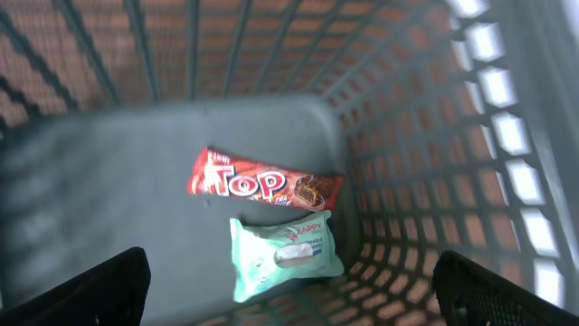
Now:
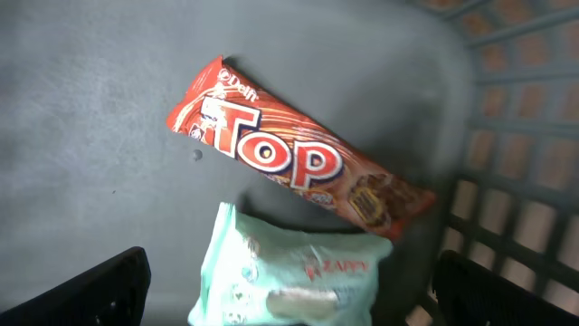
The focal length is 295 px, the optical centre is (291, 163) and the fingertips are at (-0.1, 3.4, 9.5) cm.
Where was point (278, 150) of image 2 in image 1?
[250, 182]
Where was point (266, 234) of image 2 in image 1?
[261, 230]
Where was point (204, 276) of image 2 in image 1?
[235, 264]
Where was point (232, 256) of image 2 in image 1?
[246, 245]
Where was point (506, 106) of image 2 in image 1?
[348, 121]
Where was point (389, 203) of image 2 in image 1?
[318, 189]
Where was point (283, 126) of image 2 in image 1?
[248, 169]
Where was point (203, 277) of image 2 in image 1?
[234, 265]
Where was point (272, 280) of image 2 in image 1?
[273, 247]
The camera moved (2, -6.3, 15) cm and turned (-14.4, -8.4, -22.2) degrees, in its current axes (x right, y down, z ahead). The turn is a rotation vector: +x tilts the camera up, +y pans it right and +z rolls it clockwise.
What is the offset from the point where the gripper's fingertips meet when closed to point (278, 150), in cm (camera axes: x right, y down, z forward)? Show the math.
Same point in image 1: (250, 182)
Lens distortion: small
Corrected for the turn = (250, 182) rotated by (14.4, 8.4, 22.2) degrees = (303, 100)
Shift in y = 100 − 150 = -50 px
Pixels from centre = 100 − 163 = -63 px
Depth = (focal length × move down − pixels from centre × move ahead) ÷ shift = (295 × (-6.3) − (-63) × 15) ÷ (-50) = (-1858.5 − (-945)) ÷ (-50) = -913.5 ÷ (-50) = 18.3 cm
Right of the camera = (x − centre x) × depth ÷ focal length = (278 − 291) × 18.3 ÷ 295 = -0.8 cm
Down from the camera = (y − centre y) × depth ÷ focal length = (150 − 163) × 18.3 ÷ 295 = -0.8 cm
From the fingertips = (right, down, depth) − fingertips = (-0.8, -0.8, 18.3) − (-0.1, 3.4, 9.5) = (-0.7, -4.2, 8.8) cm
Is that point where the fingertips would close? no
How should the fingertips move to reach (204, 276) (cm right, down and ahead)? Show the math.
Same point in image 1: (235, 264)
Lens distortion: small
Corrected for the turn = (235, 264) rotated by (14.4, 8.4, 22.2) degrees = (262, 168)
Shift in y = 168 − 276 = -108 px
Pixels from centre = 168 − 163 = 5 px
Depth = (focal length × move down − pixels from centre × move ahead) ÷ shift = (295 × (-6.3) − 5 × 15) ÷ (-108) = (-1858.5 − 75) ÷ (-108) = -1933.5 ÷ (-108) = 17.9 cm
Right of the camera = (x − centre x) × depth ÷ focal length = (204 − 291) × 17.9 ÷ 295 = -5.3 cm
Down from the camera = (y − centre y) × depth ÷ focal length = (276 − 163) × 17.9 ÷ 295 = 6.9 cm
From the fingertips = (right, down, depth) − fingertips = (-5.3, 6.9, 17.9) − (-0.1, 3.4, 9.5) = (-5.2, 3.5, 8.4) cm
Is that point where the fingertips would close? no
